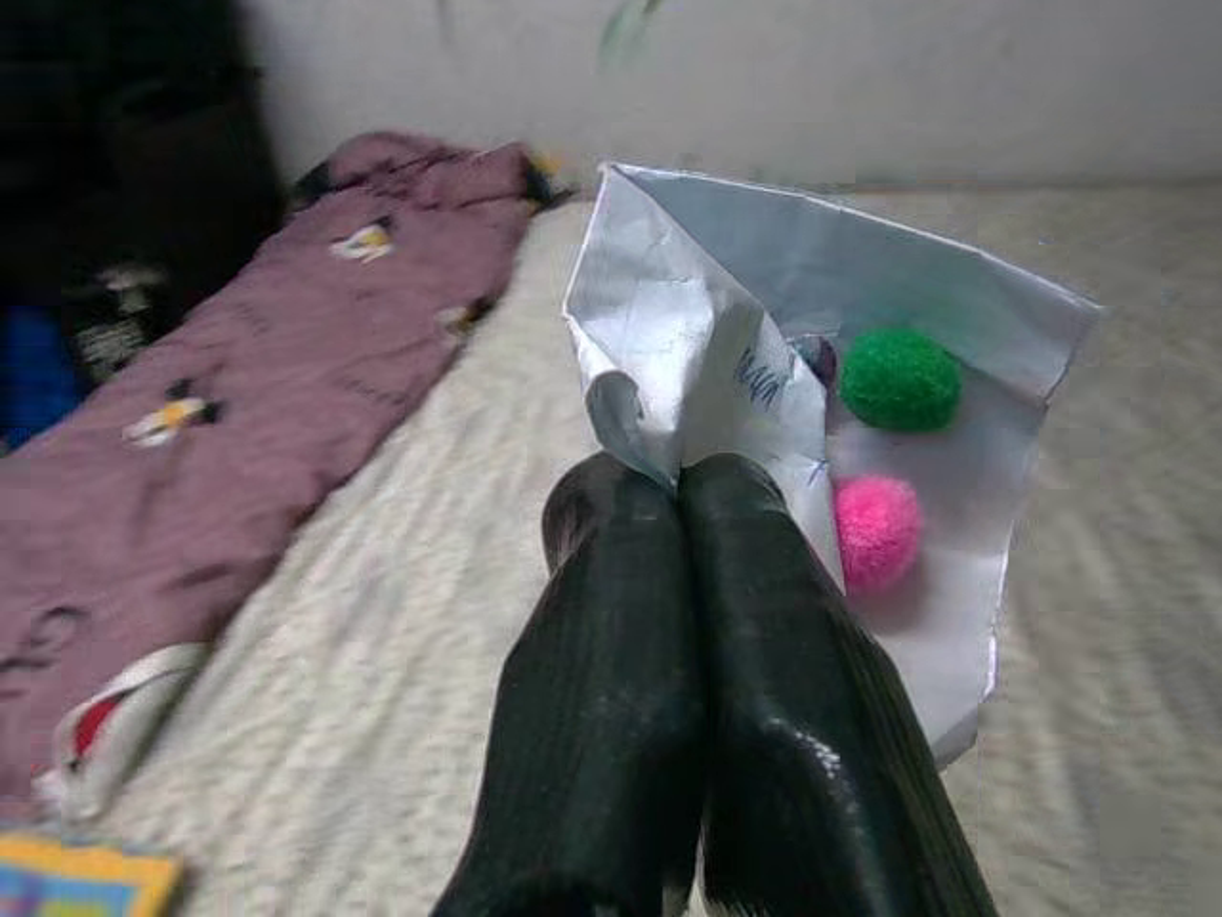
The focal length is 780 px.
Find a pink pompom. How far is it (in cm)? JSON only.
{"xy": [877, 528], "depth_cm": 13.0}
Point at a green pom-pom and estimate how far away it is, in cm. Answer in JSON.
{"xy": [900, 384], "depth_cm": 12.9}
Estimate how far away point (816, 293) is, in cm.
13.0
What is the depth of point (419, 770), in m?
0.49
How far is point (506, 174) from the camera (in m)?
1.25
